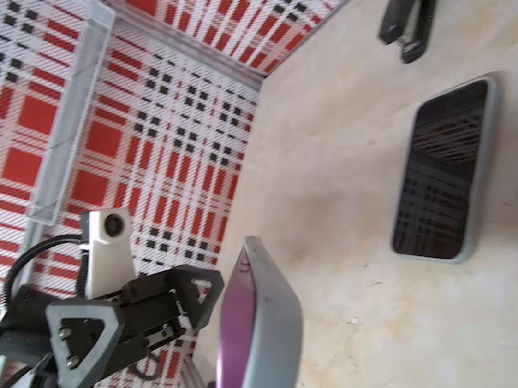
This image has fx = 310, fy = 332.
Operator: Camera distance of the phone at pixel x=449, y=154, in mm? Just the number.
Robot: 273
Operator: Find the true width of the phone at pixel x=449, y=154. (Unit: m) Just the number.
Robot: 0.073
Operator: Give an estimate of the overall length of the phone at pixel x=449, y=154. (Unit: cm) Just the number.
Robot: 15.1
